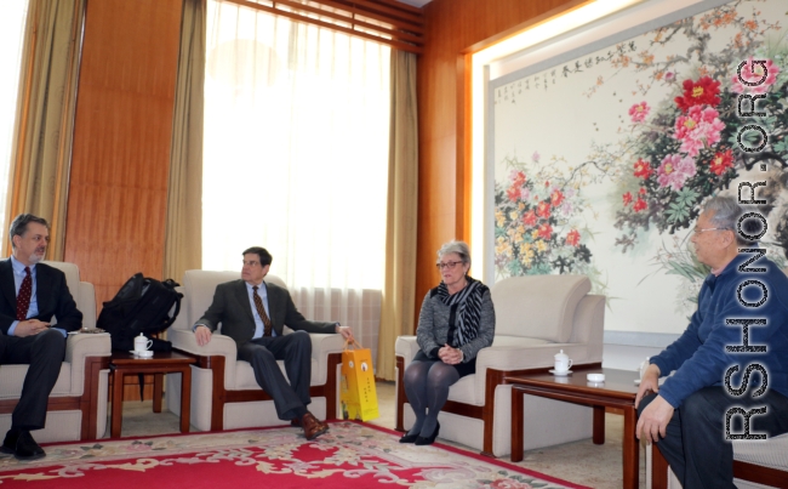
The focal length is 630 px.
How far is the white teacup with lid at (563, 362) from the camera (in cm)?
310.4
